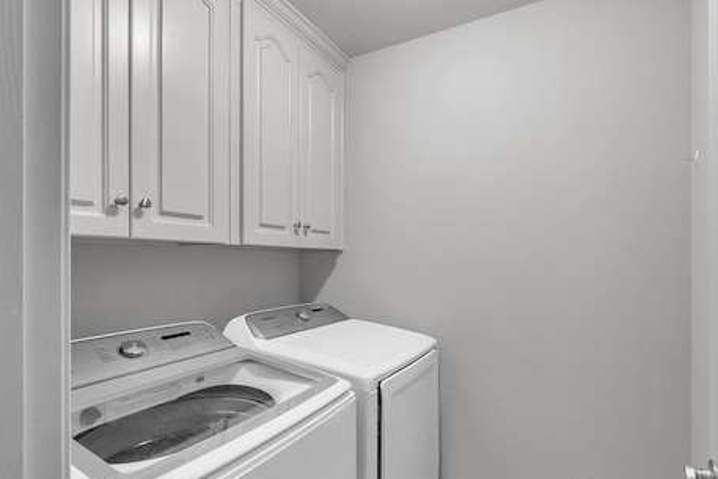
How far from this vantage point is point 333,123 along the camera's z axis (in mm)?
2119

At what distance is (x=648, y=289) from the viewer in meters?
1.42

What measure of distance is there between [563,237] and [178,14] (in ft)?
5.36

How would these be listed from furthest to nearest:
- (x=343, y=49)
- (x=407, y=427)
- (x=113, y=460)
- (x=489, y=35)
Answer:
(x=343, y=49) > (x=489, y=35) > (x=407, y=427) > (x=113, y=460)

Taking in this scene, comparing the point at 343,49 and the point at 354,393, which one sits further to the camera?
the point at 343,49

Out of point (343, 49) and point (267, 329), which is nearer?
point (267, 329)

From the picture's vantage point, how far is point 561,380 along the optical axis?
62.1 inches

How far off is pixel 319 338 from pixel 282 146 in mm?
845

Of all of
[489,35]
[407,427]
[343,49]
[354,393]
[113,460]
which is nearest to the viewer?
[113,460]

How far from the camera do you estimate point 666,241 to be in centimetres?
140

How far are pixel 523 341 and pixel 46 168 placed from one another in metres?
1.72

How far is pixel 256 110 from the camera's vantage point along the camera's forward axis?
161 centimetres

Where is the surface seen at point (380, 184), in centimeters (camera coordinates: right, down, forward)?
(13, -29, 206)

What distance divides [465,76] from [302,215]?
3.34ft

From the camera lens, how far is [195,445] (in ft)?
2.77

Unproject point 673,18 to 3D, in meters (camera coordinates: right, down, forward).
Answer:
(1.17, -0.82, 1.40)

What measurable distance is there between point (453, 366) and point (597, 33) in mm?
1555

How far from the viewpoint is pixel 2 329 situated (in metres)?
0.32

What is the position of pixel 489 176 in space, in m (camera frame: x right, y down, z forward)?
(0.61, -0.29, 1.76)

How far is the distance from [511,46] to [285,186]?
1.19 m

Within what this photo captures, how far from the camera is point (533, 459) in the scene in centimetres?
162

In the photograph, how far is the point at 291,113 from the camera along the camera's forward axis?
5.90 ft

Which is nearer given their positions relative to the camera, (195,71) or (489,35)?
(195,71)
